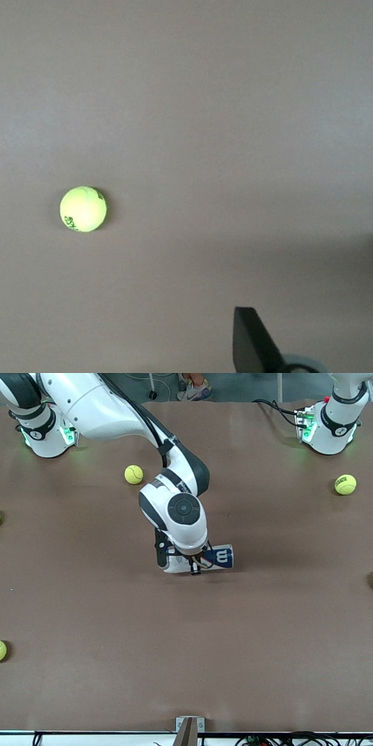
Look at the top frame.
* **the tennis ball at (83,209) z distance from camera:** 58.2 cm.
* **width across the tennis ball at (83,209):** 7.0 cm.
